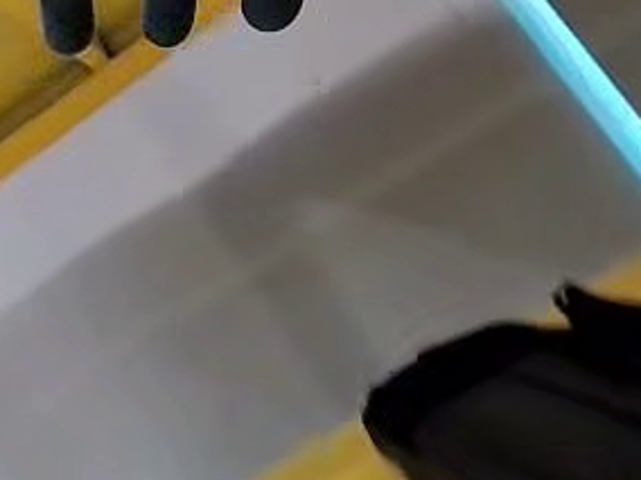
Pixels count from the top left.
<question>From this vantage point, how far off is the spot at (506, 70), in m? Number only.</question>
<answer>0.882</answer>
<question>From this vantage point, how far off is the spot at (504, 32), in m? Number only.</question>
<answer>0.879</answer>
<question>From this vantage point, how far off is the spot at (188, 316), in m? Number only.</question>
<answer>0.884</answer>
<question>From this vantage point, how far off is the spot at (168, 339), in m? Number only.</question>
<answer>0.884</answer>
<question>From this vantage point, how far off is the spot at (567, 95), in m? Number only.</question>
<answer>0.887</answer>
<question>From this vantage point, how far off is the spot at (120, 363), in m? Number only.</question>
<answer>0.885</answer>
